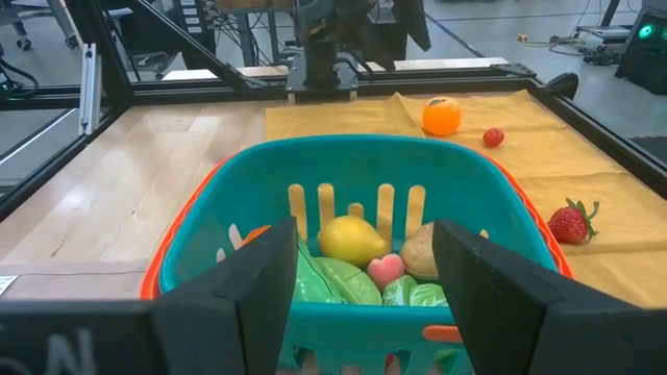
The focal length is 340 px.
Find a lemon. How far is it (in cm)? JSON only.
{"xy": [352, 244], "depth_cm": 27.3}
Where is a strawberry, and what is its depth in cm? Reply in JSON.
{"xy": [573, 230], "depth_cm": 30.3}
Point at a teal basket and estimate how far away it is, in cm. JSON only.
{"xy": [352, 333], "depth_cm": 15.4}
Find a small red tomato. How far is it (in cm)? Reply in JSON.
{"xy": [494, 135], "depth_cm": 43.8}
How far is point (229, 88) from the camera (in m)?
0.586
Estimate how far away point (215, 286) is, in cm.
6.5
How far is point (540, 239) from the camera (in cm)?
19.3
